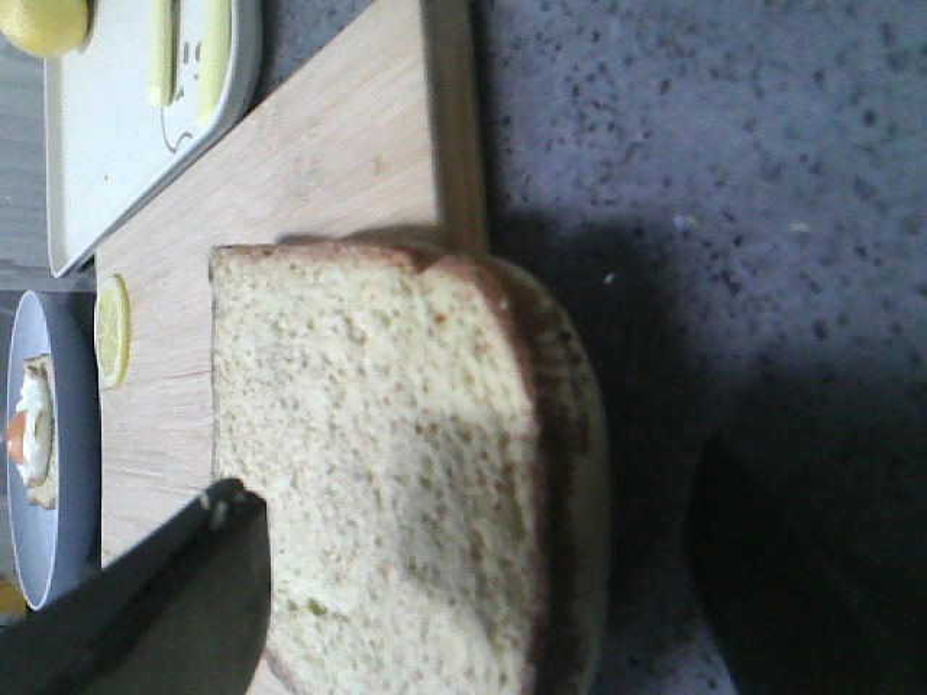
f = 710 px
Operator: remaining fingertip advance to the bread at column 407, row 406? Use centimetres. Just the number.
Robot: 3.1
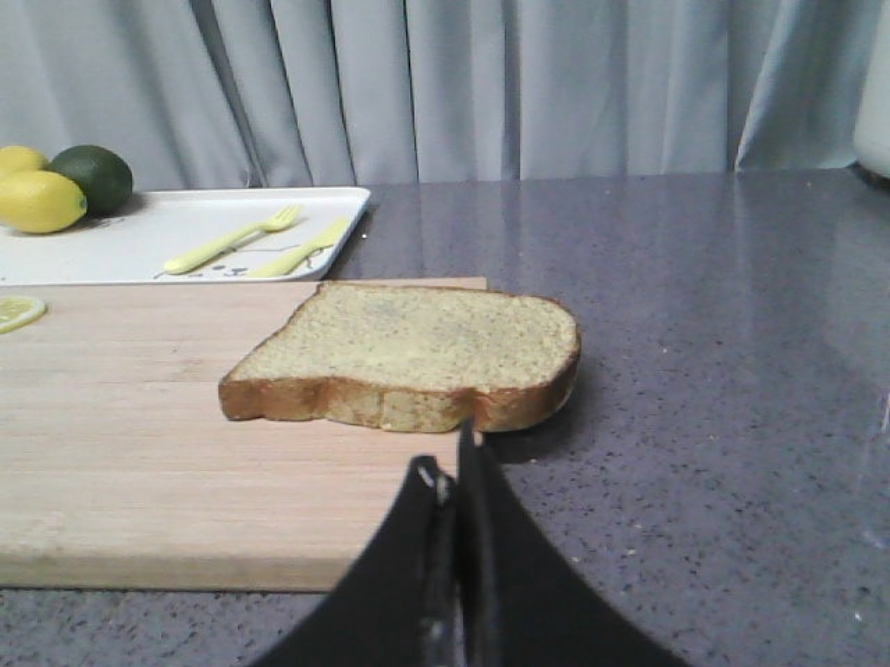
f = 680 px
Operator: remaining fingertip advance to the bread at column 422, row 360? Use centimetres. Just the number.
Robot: 16.7
